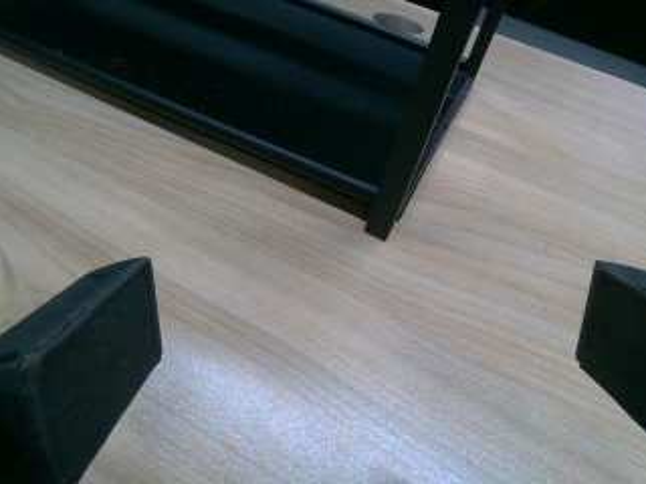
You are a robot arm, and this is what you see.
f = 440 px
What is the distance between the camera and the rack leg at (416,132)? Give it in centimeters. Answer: Maybe 17.3cm.
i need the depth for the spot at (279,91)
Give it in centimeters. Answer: About 26.5cm from the camera.
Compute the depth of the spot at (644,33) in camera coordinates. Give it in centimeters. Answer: That's 116.2cm.
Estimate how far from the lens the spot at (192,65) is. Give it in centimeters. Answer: Somewhere near 26.8cm.
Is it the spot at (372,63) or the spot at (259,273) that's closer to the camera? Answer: The closer one is the spot at (259,273).
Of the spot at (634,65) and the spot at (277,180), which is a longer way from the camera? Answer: The spot at (634,65), I'd say.
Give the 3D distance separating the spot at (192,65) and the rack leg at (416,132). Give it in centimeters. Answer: Straight line: 16.4cm.
